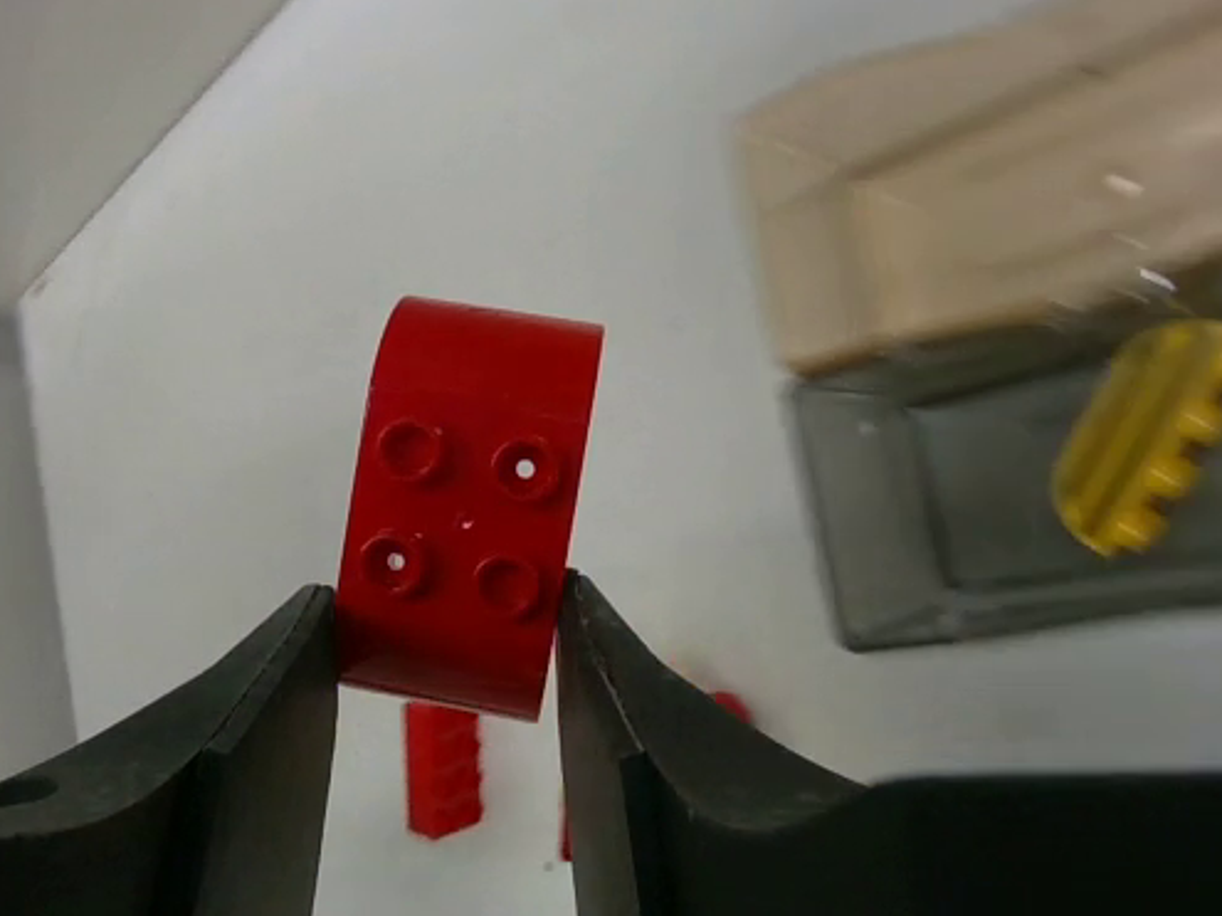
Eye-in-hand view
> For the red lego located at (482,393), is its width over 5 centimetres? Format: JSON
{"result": false}
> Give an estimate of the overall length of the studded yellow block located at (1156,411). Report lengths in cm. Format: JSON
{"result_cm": 6.1}
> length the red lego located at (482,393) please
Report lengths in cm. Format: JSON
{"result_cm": 5.7}
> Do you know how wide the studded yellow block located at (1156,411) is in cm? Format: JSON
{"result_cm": 2.8}
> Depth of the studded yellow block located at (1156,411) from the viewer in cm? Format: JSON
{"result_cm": 24.3}
